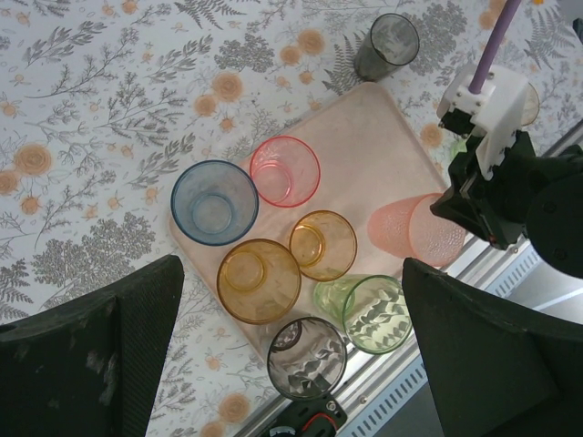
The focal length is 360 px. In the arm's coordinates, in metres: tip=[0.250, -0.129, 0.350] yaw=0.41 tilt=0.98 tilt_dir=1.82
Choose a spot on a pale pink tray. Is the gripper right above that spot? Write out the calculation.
Pale pink tray: at (375, 164)
Where the gripper would land: (244, 257)
Gap right in the image ≈ 0.207 m
Gap up in the image ≈ 0.138 m
Image right, in the arm's axes = (cos(yaw), sin(yaw)) = (cos(0.41), sin(0.41)) = (0.917, 0.399)
Image up, in the arm's axes = (-sin(yaw), cos(yaw)) = (-0.399, 0.917)
Move = gap right · image right + gap up · image up = 0.207 · (0.917, 0.399) + 0.138 · (-0.399, 0.917) = (0.135, 0.209) m
New position = tip + move = (0.250, -0.129) + (0.135, 0.209) = (0.385, 0.080) m
Distance to move = √(0.135² + 0.209²) = 0.249 m
Lined up (within 0.02 m)? 0.249 ≥ 0.02, so no
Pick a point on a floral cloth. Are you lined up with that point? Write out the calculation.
Floral cloth: at (122, 93)
Where the gripper would land: (244, 257)
Gap right in the image ≈ -0.152 m
Gap up in the image ≈ 0.211 m
Image right, in the arm's axes = (cos(yaw), sin(yaw)) = (cos(0.41), sin(0.41)) = (0.917, 0.399)
Image up, in the arm's axes = (-sin(yaw), cos(yaw)) = (-0.399, 0.917)
Move = gap right · image right + gap up · image up = -0.152 · (0.917, 0.399) + 0.211 · (-0.399, 0.917) = (-0.224, 0.133) m
New position = tip + move = (0.250, -0.129) + (-0.224, 0.133) = (0.026, 0.004) m
Distance to move = √((-0.224)² + 0.133²) = 0.261 m
Lined up (within 0.02 m)? 0.261 ≥ 0.02, so no
